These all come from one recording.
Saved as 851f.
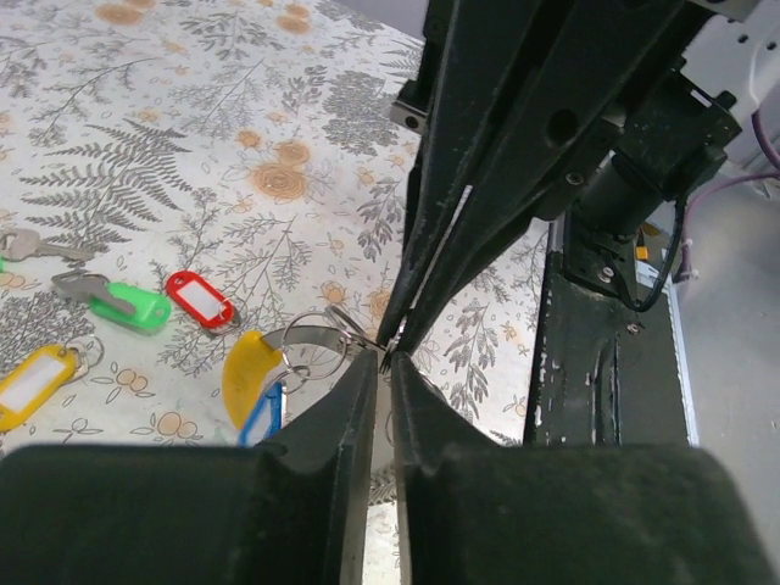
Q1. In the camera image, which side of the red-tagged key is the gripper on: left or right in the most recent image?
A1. Right.

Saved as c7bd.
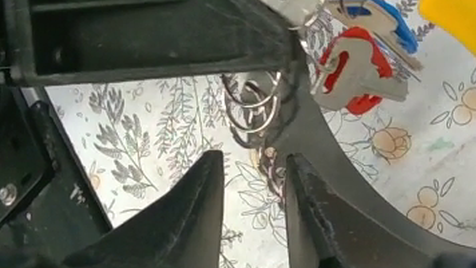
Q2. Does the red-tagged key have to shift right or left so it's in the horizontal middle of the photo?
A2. Left.

